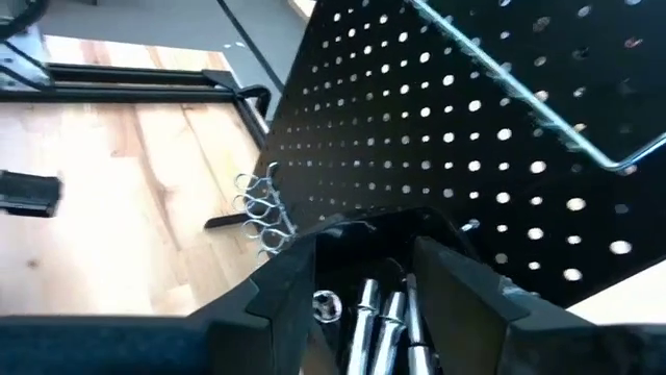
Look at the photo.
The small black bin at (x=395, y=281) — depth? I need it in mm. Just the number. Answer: 213
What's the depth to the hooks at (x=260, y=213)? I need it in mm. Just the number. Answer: 420
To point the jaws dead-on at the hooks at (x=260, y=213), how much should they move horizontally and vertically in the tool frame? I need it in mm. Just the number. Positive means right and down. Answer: (-103, +119)
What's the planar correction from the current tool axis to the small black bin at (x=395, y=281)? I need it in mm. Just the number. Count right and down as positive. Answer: (+28, +74)
